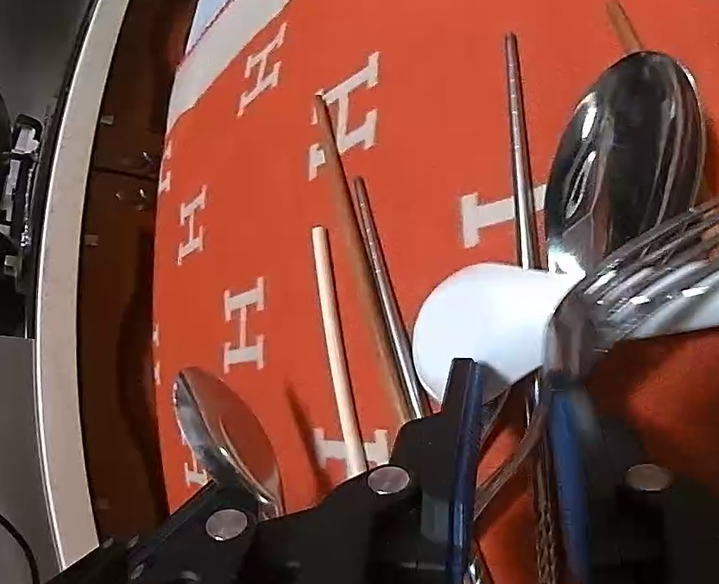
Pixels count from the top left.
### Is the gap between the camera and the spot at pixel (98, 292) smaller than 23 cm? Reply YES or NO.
NO.

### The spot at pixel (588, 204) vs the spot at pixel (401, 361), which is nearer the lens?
The spot at pixel (588, 204).

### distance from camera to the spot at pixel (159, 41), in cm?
Approx. 56.8 cm.

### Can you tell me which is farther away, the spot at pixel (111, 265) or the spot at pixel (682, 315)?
The spot at pixel (111, 265).

